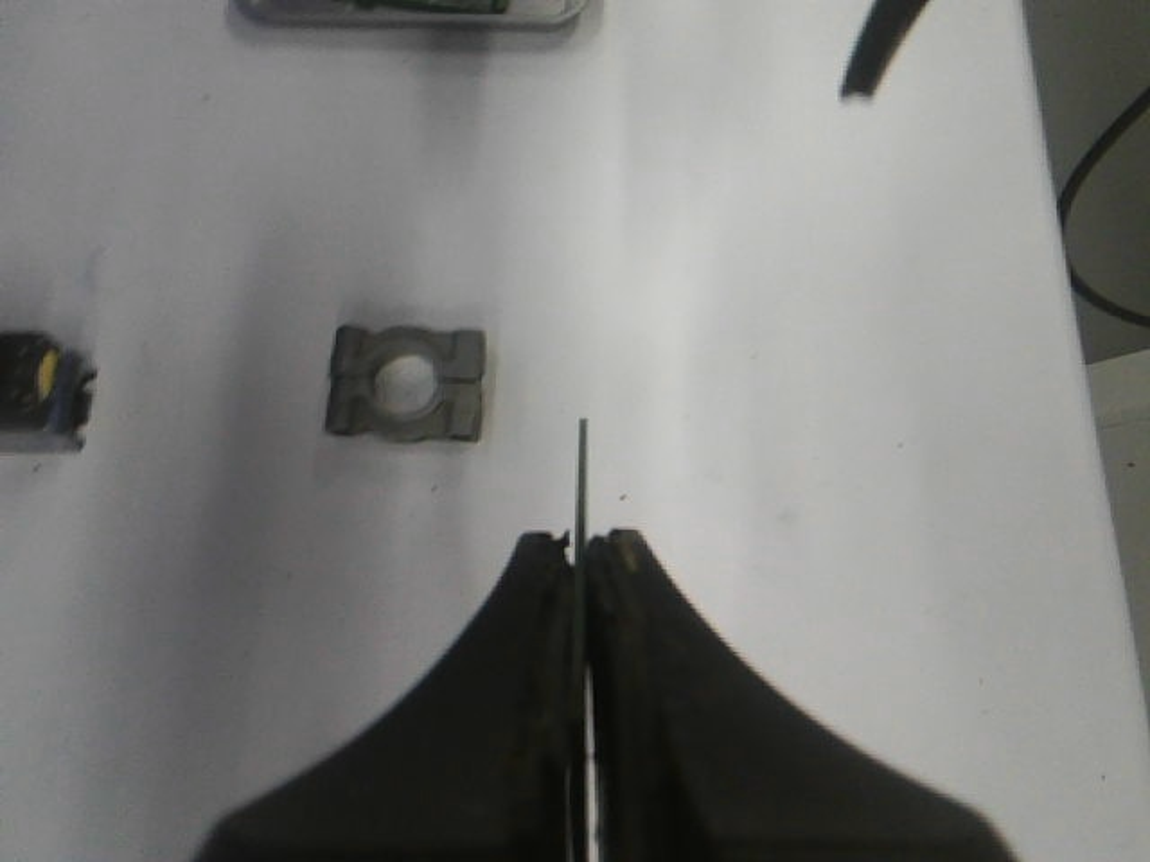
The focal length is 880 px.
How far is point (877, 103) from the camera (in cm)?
35.5
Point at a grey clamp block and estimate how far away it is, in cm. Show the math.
Location: (356, 408)
Edges: (331, 380), (480, 388)
Size in pixels = √((480 − 331)² + (388 − 380)²) = 149 px
True size ≈ 5.2 cm
Depth = focal length × true size / size in pixels = 880 × 5.2 / 149 = 30.7 cm
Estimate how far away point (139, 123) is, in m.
0.352
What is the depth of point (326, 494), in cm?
30.4
